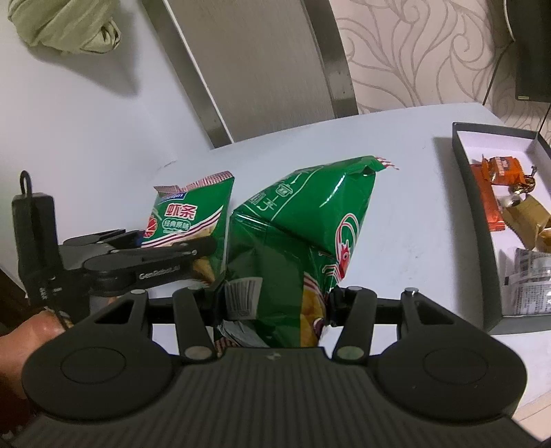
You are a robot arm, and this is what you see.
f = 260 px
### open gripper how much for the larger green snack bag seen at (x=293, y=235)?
Measured across, the larger green snack bag seen at (x=293, y=235) comes to 5.9 centimeters.

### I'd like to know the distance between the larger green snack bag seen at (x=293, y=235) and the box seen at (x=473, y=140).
Straight-line distance, the larger green snack bag seen at (x=293, y=235) to the box seen at (x=473, y=140): 37.0 centimeters.

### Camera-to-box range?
From the viewpoint of this photo, the box is 29.2 centimeters away.

